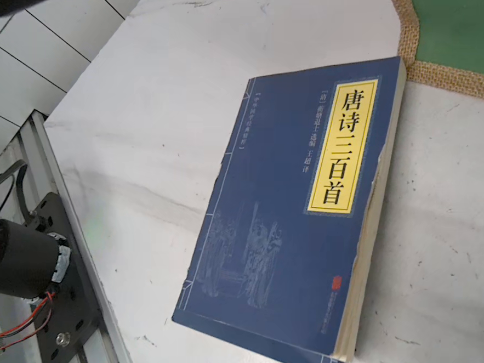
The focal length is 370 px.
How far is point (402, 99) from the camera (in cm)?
26.1
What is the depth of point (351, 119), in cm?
24.6
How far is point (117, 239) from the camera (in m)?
0.361
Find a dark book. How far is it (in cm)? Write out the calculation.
Position in the image: (282, 256)
Opposite edges: (257, 352), (349, 63)
Size in pixels = √((349 − 257)² + (352 − 63)²) = 303 px
Real size ≈ 19.4 cm
Distance from the camera = focal length × real size ÷ size in pixels = 370 × 19.4 ÷ 303 = 23.7 cm
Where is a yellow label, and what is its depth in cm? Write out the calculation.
Position in the image: (341, 155)
Opposite edges: (328, 212), (358, 82)
Size in pixels = √((358 − 328)² + (212 − 82)²) = 133 px
Real size ≈ 8.9 cm
Distance from the camera = focal length × real size ÷ size in pixels = 370 × 8.9 ÷ 133 = 24.8 cm
